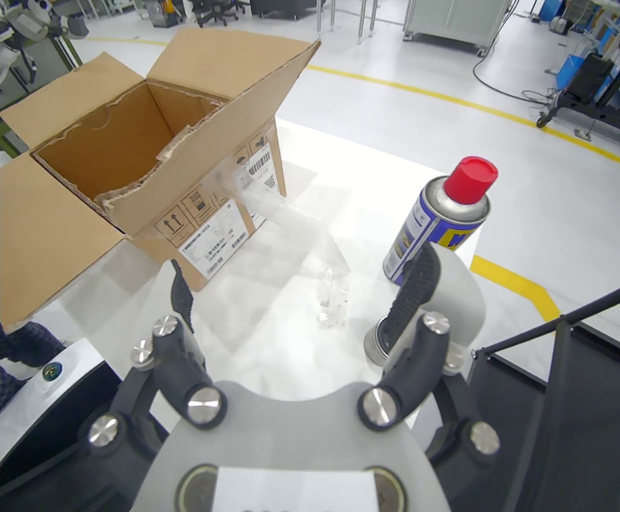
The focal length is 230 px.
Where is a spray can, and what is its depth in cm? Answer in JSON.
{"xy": [453, 205], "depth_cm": 20.6}
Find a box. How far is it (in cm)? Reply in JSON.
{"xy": [123, 150], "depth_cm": 43.7}
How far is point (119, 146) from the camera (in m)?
0.43
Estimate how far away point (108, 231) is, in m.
0.22
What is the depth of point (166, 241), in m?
0.26
